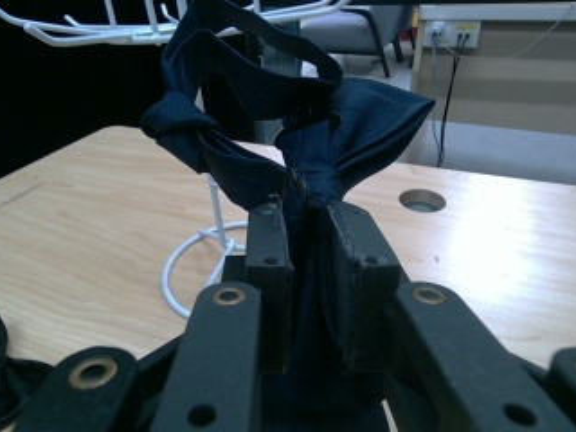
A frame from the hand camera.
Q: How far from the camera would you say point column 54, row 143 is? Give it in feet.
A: 4.0ft
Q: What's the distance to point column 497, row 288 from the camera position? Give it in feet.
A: 1.1ft
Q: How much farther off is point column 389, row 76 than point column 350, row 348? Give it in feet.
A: 10.0ft
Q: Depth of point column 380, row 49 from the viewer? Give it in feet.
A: 10.3ft
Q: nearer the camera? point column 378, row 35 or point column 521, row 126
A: Point column 521, row 126
